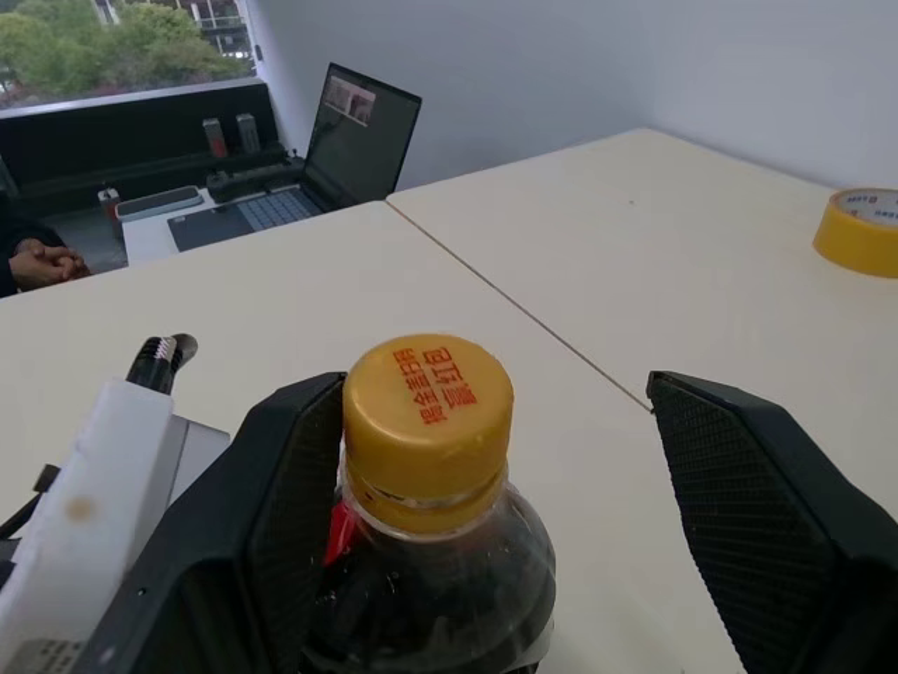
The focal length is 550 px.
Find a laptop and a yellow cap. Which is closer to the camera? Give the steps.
Laptop: at (366, 118), depth: about 88.0 cm
Yellow cap: at (428, 399), depth: about 8.6 cm
Compare the depths: 8.6 < 88.0
Answer: yellow cap
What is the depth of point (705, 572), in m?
0.08
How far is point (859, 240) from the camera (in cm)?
44.3
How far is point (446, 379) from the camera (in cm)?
9.0
